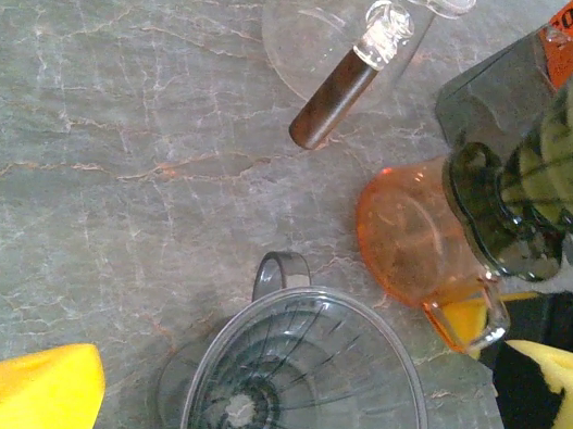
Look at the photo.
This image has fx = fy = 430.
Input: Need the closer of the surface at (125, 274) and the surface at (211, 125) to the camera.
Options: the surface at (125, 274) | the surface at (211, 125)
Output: the surface at (125, 274)
